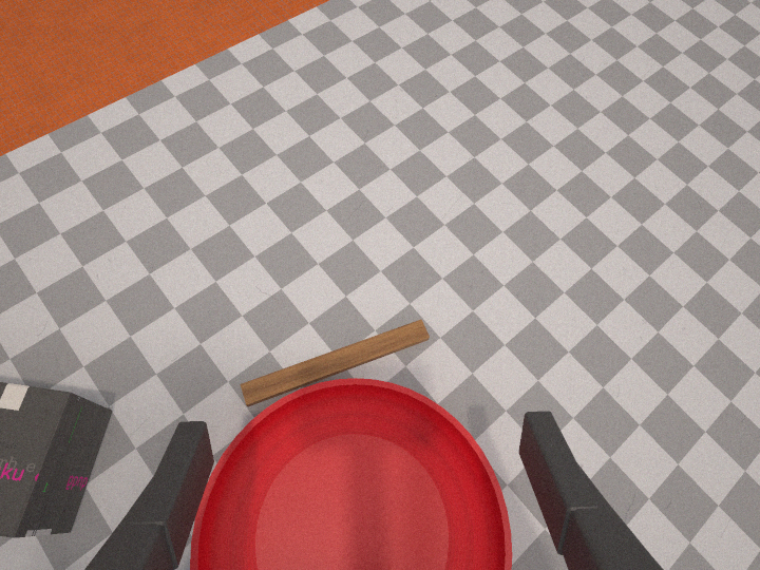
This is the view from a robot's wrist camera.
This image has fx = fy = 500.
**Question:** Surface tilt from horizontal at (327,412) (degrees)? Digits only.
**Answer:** 37

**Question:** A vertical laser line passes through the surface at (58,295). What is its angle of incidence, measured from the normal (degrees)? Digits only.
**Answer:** 0

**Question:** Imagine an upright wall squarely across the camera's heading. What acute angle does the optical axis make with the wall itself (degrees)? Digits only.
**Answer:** 24

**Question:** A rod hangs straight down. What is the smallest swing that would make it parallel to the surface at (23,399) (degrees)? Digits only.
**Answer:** 90

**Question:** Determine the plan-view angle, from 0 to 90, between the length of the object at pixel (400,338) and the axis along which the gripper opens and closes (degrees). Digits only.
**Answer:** 20

